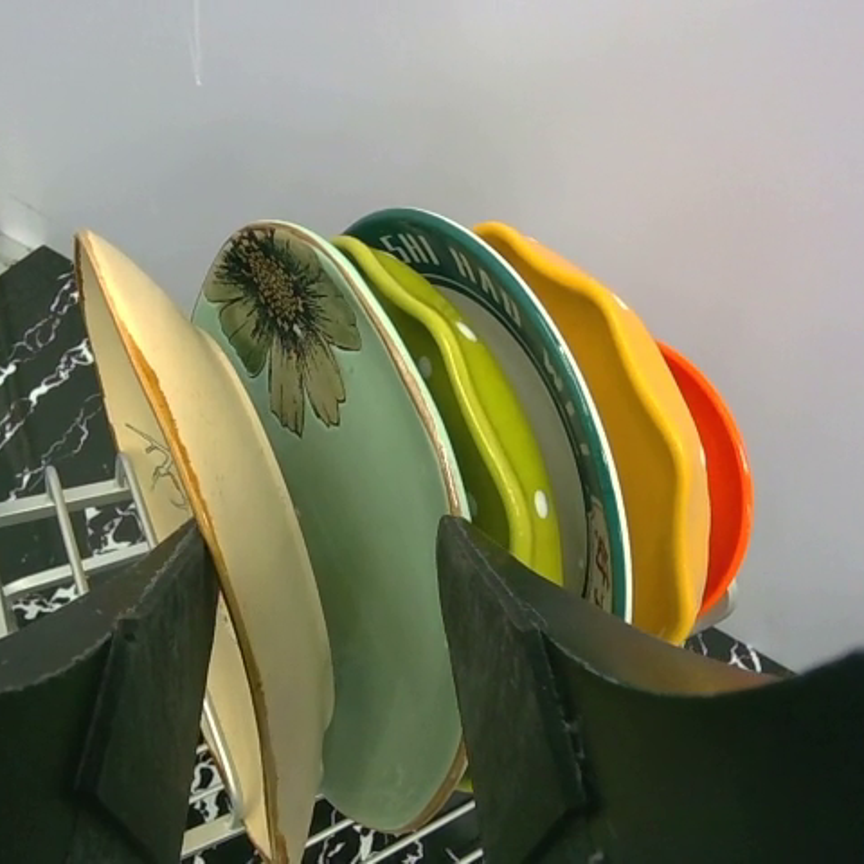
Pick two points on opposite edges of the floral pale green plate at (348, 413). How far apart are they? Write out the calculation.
Real size ≈ 17.3 cm
Edges: (278, 222), (439, 805)
Size in the image = √((439 − 278)² + (805 − 222)²) = 605 px
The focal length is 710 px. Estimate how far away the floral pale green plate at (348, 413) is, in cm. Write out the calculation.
Depth = focal length × real size / size in the image = 710 × 17.3 / 605 = 20.3 cm
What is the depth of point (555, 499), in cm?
18.9
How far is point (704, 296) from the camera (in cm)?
40.2
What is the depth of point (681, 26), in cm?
32.0
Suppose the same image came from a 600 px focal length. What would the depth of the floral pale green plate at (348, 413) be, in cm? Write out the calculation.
Depth = focal length × real size / size in the image = 600 × 17.3 / 605 = 17.2 cm
